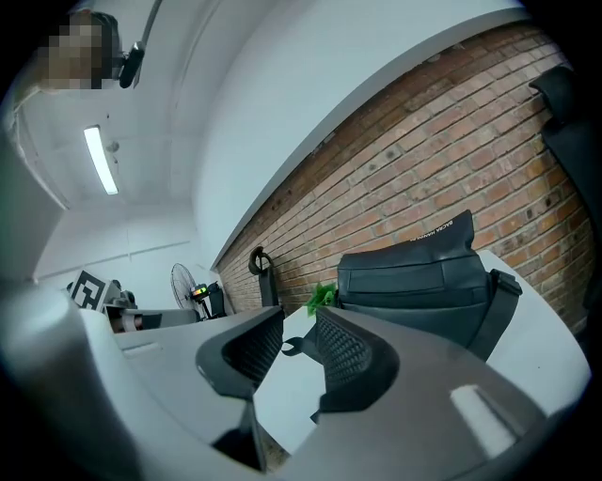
Relative to the camera, the bag near (415, 282) sits at a depth of 16.8 cm.
In the real scene, point (375, 139) and the bag near (415, 282) are separated by 54.4 cm, point to point.
Measured from the camera, point (210, 256) is 205.5 cm away.
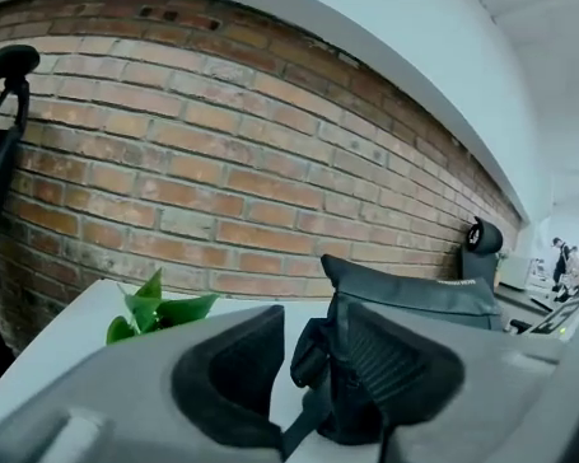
Relative to the camera, point (425, 218) sits at a depth of 61.6 cm.
In the real scene, point (200, 150) and the bag near (423, 297) are separated by 46.5 cm, point to point.
Measured from the camera, the bag near (423, 297) is 20.2 cm away.
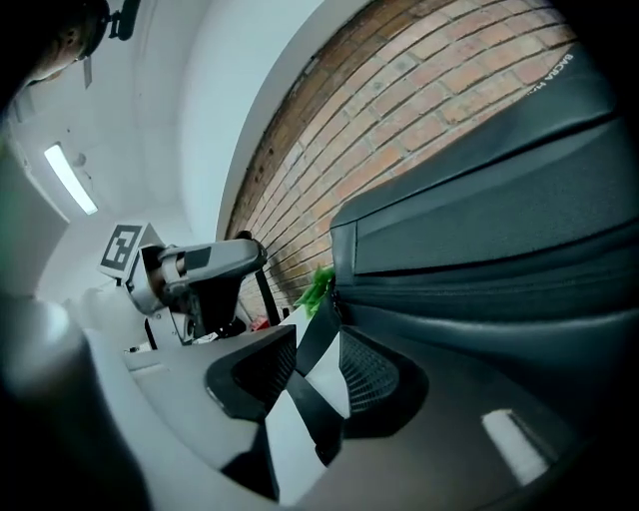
Relative to the camera, point (234, 217) sits at a depth of 106.1 cm.
In the real scene, point (362, 190) and point (320, 283) are separated by 28.9 cm, point to point.
Measured from the camera, point (287, 237) is 73.0 cm away.
